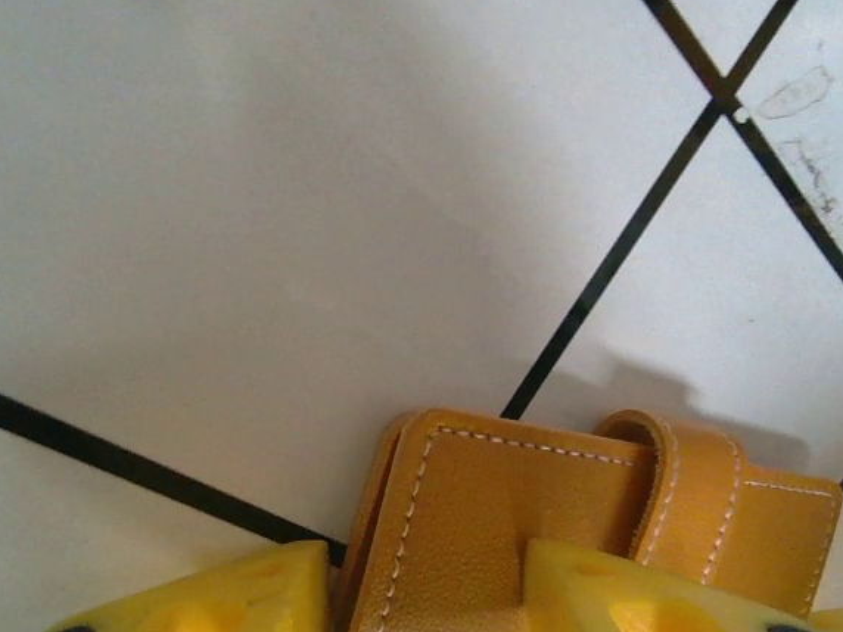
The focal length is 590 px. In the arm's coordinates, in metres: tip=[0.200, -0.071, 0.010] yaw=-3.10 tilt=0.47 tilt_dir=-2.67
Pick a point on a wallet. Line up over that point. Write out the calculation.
Wallet: at (492, 511)
Spot straight below the gripper: (424, 564)
Offset right in the image ≈ 0.008 m
Offset up in the image ≈ 0.012 m
Image right, in the arm's axes = (cos(yaw), sin(yaw)) = (cos(-3.10), sin(-3.10)) = (-0.999, -0.042)
Image up, in the arm's axes = (-sin(yaw), cos(yaw)) = (0.042, -0.999)
Move = offset right * image right + offset up * image up = 0.008 * (-0.999, -0.042) + 0.012 * (0.042, -0.999) = (-0.007, -0.012) m
Target = tip + move = (0.200, -0.071) + (-0.007, -0.012) = (0.193, -0.083) m
Distance to move = sqrt((-0.007)^2 + (-0.012)^2) = 0.014 m
Lined up already (within 0.02 m)? 0.014 < 0.02, so yes
